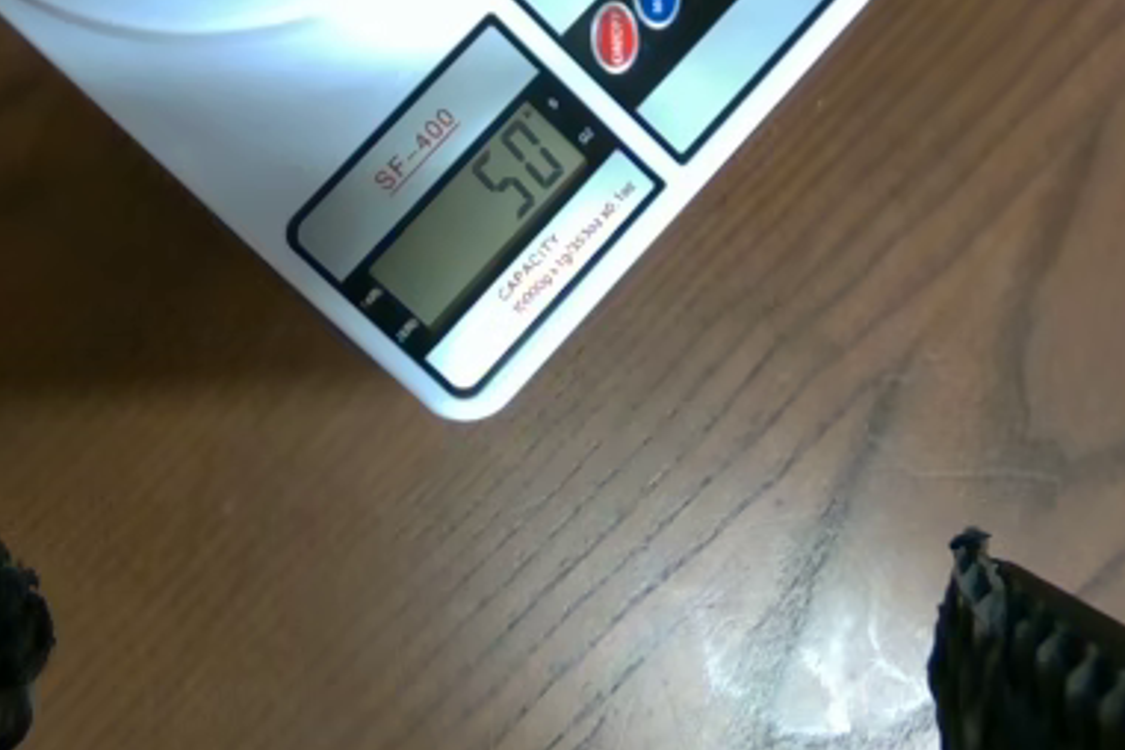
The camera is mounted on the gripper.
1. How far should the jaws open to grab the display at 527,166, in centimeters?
~1.8 cm
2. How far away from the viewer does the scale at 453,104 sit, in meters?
~0.212 m
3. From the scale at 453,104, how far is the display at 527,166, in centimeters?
~2.1 cm
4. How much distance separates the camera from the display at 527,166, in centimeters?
~21.4 cm
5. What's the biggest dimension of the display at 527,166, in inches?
~2.0 in
